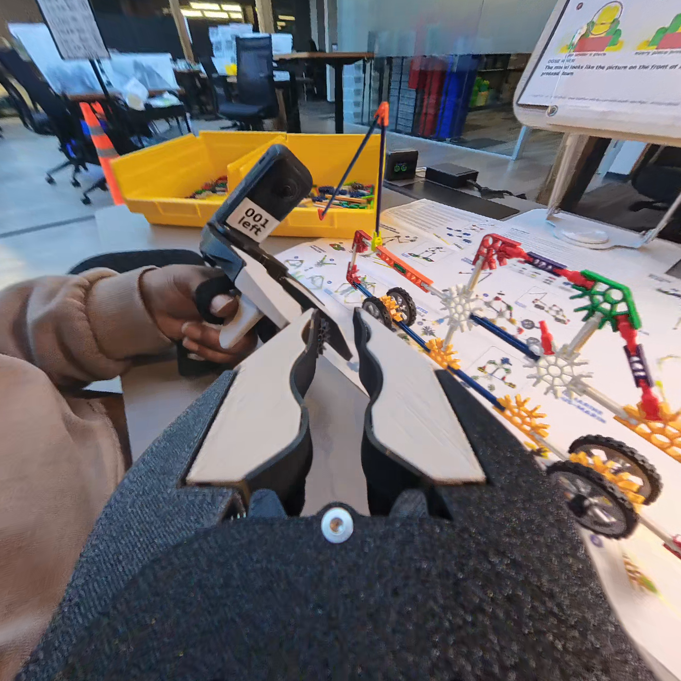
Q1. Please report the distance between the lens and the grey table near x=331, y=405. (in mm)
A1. about 250 millimetres

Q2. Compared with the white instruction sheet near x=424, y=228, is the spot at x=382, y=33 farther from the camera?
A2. yes

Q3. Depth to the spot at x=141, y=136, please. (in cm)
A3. about 219.8 centimetres

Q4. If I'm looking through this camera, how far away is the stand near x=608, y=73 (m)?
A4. about 0.345 metres

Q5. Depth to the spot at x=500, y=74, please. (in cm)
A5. about 375.4 centimetres

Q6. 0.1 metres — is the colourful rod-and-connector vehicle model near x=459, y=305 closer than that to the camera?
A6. no

